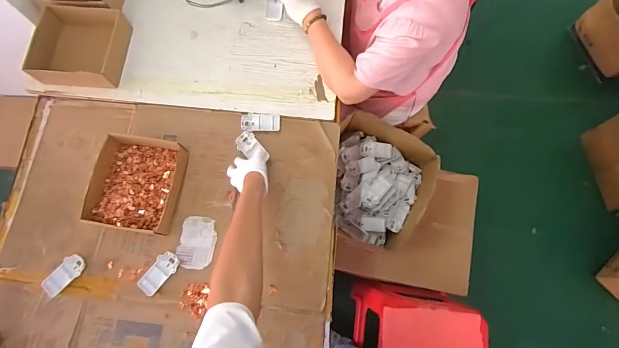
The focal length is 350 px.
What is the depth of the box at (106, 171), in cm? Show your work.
Opposite edges: (145, 137), (125, 230)
Real span ≈ 22.5 cm
Apparent span = √((145 - 125)² + (230 - 137)²) = 95 px
Depth = focal length × real span / apparent span = 350 × 22.5 / 95 = 82.9 cm
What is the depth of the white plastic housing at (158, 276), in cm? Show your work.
Opposite edges: (175, 255), (141, 290)
Real span ≈ 11.0 cm
Apparent span = √((175 - 141)² + (290 - 255)²) = 49 px
Depth = focal length × real span / apparent span = 350 × 11.0 / 49 = 78.6 cm
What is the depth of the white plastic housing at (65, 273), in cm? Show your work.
Opposite edges: (81, 257), (45, 293)
Real span ≈ 11.5 cm
Apparent span = √((81 - 45)² + (293 - 257)²) = 51 px
Depth = focal length × real span / apparent span = 350 × 11.5 / 51 = 78.9 cm
